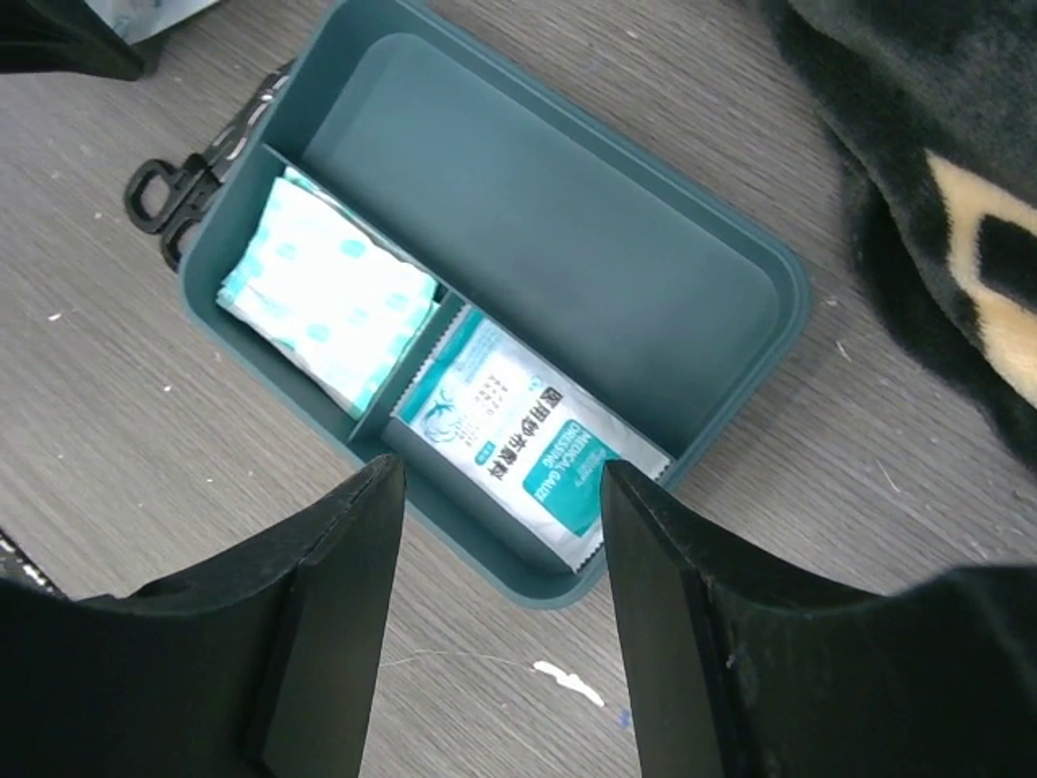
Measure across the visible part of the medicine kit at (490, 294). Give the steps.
Real span ≈ 21.4 cm
Edges: (264, 108), (694, 461)
Span in the image = sqrt((694 - 264)^2 + (461 - 108)^2) = 556 px
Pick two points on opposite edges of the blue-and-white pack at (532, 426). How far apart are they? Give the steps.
Real span ≈ 5.6 cm
Edges: (482, 486), (571, 381)
Span in the image = sqrt((571 - 482)^2 + (486 - 381)^2) = 138 px
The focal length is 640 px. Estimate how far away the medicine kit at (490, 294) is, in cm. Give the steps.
Distance from the camera = focal length * real span / span in the image = 640 * 21.4 / 556 = 24.6 cm
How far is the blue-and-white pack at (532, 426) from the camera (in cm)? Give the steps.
Distance from the camera = focal length * real span / span in the image = 640 * 5.6 / 138 = 26.0 cm
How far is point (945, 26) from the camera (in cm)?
14.6
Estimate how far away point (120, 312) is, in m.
0.312
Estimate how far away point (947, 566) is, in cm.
22.1
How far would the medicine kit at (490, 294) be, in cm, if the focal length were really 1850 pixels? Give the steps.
Distance from the camera = focal length * real span / span in the image = 1850 * 21.4 / 556 = 71.2 cm
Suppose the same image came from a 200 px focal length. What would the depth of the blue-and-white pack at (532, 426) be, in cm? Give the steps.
Distance from the camera = focal length * real span / span in the image = 200 * 5.6 / 138 = 8.1 cm
